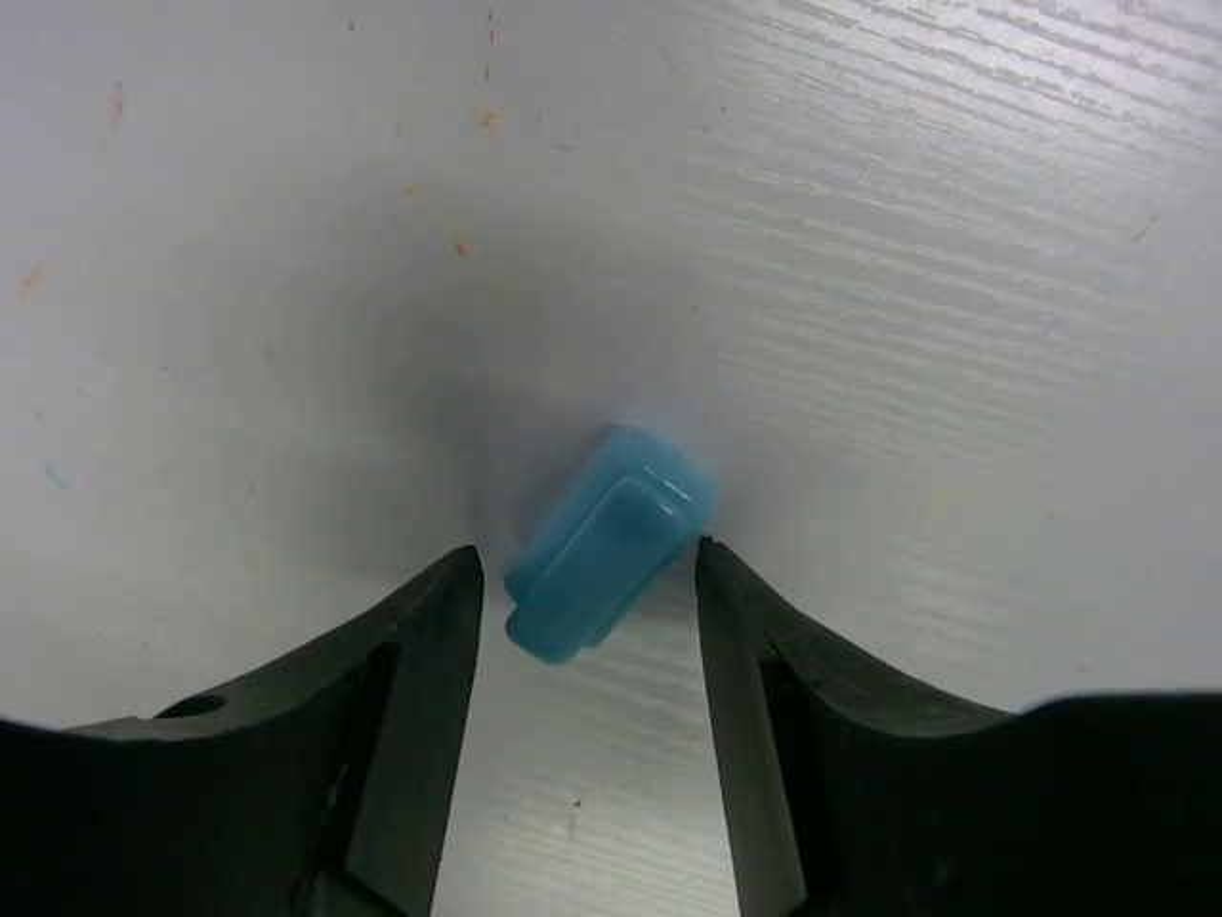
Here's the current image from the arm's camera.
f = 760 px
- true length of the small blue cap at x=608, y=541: 0.050 metres
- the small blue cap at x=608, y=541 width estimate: 0.024 metres
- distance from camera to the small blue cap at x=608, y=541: 0.139 metres
